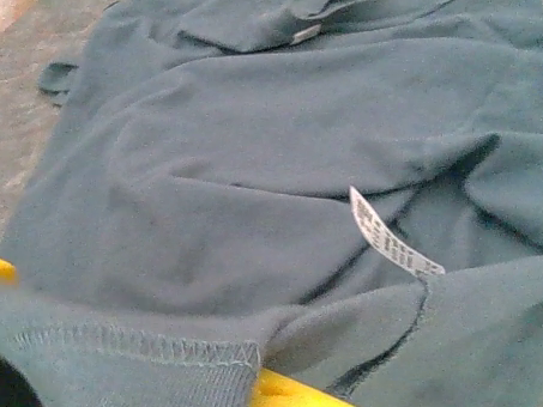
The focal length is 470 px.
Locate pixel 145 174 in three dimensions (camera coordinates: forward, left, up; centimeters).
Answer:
(36.2, 9.9, 2.3)

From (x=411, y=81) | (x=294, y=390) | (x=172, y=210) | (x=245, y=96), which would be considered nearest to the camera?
(x=294, y=390)

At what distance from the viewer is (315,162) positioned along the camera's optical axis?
1.196ft

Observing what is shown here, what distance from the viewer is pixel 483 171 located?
0.295 metres

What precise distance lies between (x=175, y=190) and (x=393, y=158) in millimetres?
156

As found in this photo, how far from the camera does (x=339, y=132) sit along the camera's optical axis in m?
0.382

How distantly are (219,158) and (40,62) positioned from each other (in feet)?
1.045

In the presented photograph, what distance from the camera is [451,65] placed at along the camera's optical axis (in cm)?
40.2

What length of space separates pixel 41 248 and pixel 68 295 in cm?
5.9

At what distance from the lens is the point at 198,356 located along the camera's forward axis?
0.068 meters

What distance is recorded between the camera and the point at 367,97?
0.402m

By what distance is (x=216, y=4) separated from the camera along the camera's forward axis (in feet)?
1.766

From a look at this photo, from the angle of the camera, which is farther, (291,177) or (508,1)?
(508,1)

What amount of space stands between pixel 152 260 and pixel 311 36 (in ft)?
0.924

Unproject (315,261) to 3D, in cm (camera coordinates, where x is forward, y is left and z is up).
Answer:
(28.6, -2.7, -3.5)

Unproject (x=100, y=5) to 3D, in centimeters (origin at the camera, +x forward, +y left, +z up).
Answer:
(61.9, 23.1, 26.7)

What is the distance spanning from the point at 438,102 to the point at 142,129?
0.246 metres

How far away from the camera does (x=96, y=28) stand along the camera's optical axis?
0.510m

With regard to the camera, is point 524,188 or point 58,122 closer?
point 524,188

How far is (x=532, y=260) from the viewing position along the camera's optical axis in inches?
9.87

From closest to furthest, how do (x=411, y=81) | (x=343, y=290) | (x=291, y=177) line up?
(x=343, y=290)
(x=291, y=177)
(x=411, y=81)

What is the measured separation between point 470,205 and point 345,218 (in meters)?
0.080

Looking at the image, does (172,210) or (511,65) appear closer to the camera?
(172,210)
